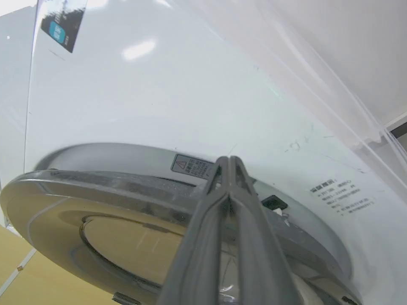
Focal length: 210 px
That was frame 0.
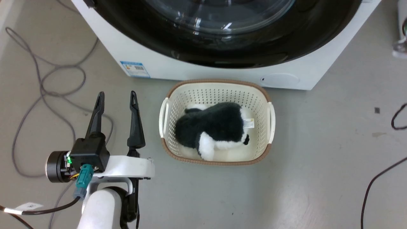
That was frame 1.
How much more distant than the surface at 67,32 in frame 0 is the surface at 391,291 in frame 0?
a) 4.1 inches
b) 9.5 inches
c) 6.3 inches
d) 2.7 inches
a

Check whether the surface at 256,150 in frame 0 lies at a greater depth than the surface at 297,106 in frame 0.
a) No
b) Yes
b

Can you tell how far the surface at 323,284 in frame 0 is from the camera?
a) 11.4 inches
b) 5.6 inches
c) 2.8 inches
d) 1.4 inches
b

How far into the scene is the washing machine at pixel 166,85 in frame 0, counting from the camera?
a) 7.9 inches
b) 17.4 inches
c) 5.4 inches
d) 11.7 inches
c

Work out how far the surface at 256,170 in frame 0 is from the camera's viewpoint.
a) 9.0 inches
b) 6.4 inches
b

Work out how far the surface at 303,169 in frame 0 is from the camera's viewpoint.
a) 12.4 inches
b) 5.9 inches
b

